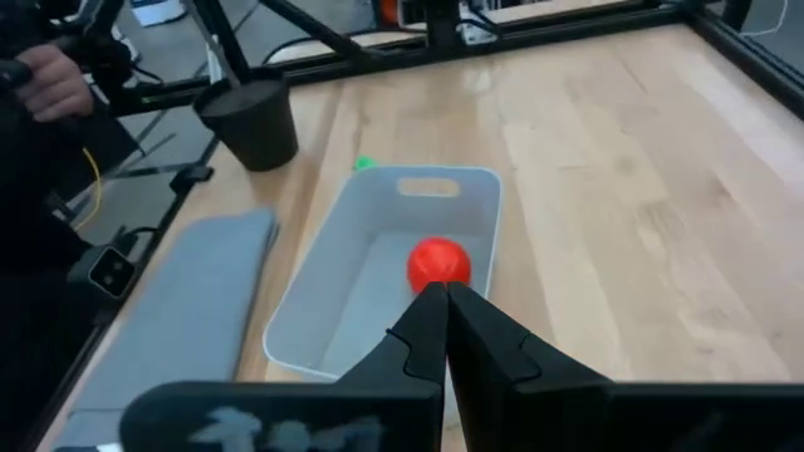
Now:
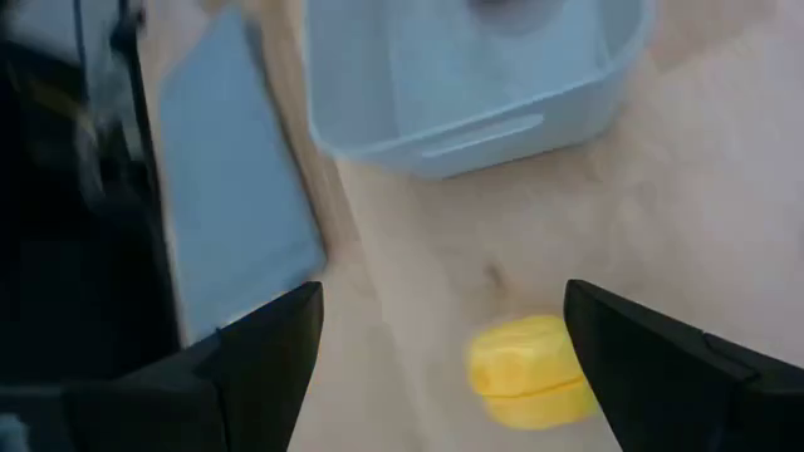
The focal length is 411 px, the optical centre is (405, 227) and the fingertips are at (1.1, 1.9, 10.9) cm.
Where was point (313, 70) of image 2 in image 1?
[290, 291]
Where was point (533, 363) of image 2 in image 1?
out of view
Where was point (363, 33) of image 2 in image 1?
[340, 276]
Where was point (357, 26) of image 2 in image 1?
[338, 271]
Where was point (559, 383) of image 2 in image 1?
out of view
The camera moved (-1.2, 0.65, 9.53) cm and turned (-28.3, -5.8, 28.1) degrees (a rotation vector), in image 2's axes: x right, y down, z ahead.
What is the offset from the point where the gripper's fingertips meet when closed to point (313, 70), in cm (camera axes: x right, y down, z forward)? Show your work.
Same point in image 1: (290, 291)
Lens distortion: small
Without the rotation = (290, 291) rotated by (28.3, 5.8, -28.1) degrees = (325, 129)
Shift in y = 129 - 70 = 59 px
Pixels from centre = 129 - 227 = -98 px
Depth = (focal length * move down - pixels from centre * move ahead) / shift = (411 * 0.65 - (-98) * 9.53) / 59 = (267.15 - (-933.94)) / 59 = 1201.09 / 59 = 20.4 cm
Right of the camera = (x - centre x) * depth / focal length = (313 - 405) * 20.4 / 411 = -4.6 cm
Down from the camera = (y - centre y) * depth / focal length = (70 - 227) * 20.4 / 411 = -7.8 cm
Offset = (right, down, depth) - fingertips = (-4.6, -7.8, 20.4) - (1.1, 1.9, 10.9) = (-5.7, -9.7, 9.5) cm
Between the fingers? no
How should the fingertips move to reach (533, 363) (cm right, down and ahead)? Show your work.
Same point in image 1: out of view, so can't triangulate
Depth ~ 18.0 cm
Right of the camera = (x - centre x) * depth / focal length = (533 - 405) * 18.0 / 411 = 5.6 cm
Down from the camera = (y - centre y) * depth / focal length = (363 - 227) * 18.0 / 411 = 6.0 cm
Offset = (right, down, depth) - fingertips = (5.6, 6.0, 18.0) - (1.1, 1.9, 10.9) = (4.5, 4.1, 7.1) cm
Between the fingers? no
